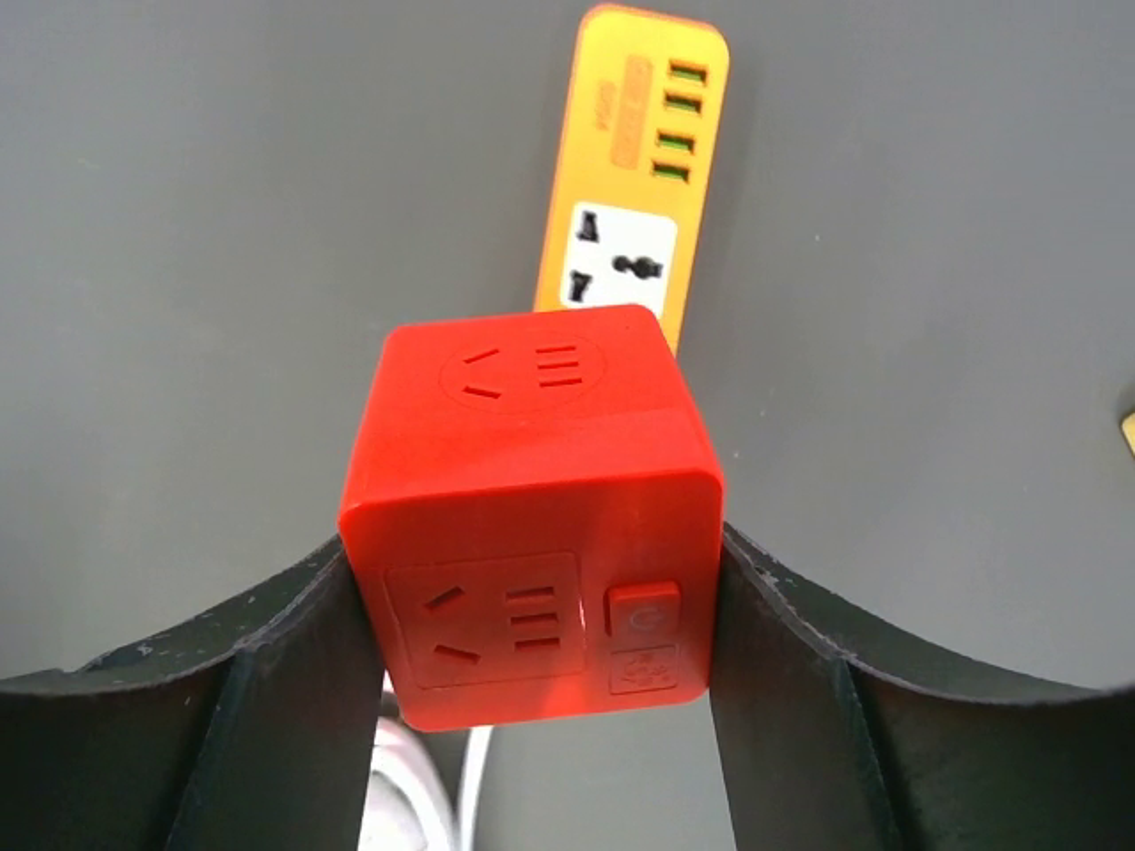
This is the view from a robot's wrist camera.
If you cropped rows off the top of the photo one at a time, which of the yellow adapter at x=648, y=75 or the plug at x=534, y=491 would disappear first?
The yellow adapter.
A helper must lay a rope straight from the camera to one object. Which requires the shortest rope, the yellow adapter or the plug?
The plug.
